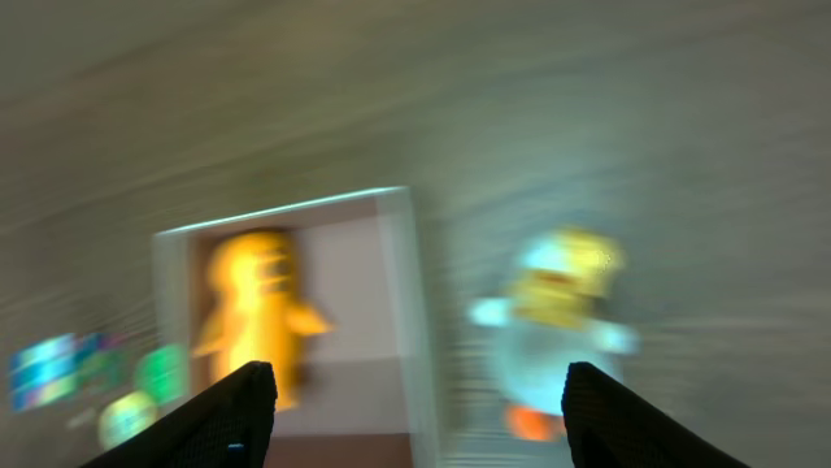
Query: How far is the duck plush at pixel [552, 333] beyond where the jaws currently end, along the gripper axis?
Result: 6.5 in or so.
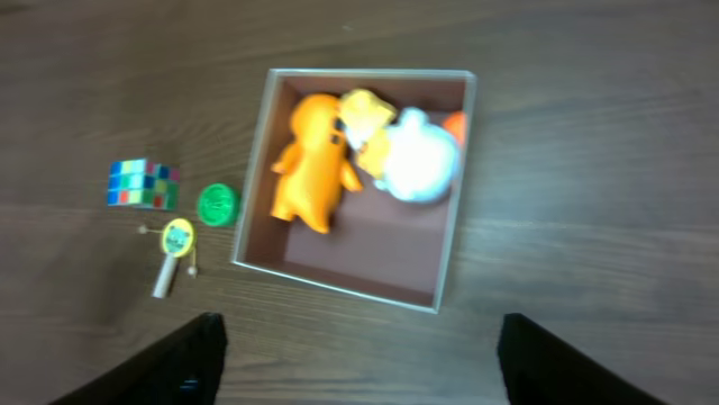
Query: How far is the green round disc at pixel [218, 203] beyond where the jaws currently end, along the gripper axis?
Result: 12.8 in or so.
